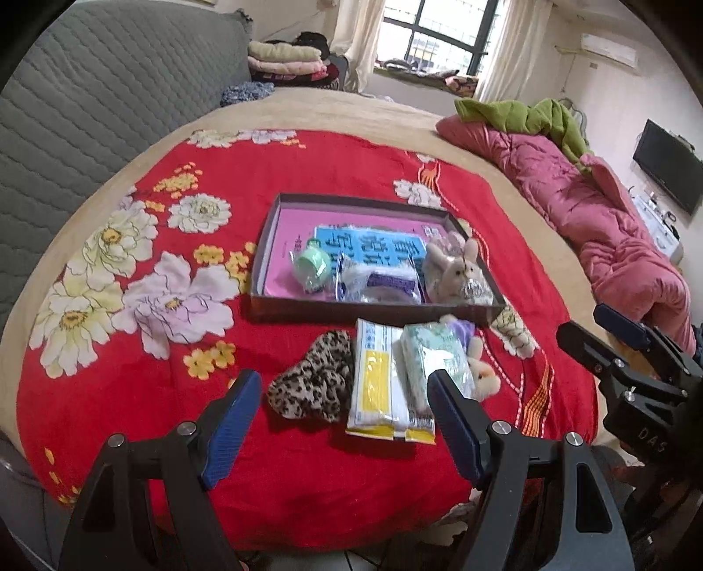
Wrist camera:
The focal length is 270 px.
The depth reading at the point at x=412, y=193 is 52.3 cm.
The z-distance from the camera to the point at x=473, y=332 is 28.1 cm.
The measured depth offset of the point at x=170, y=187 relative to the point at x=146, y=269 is 11.3 cm.
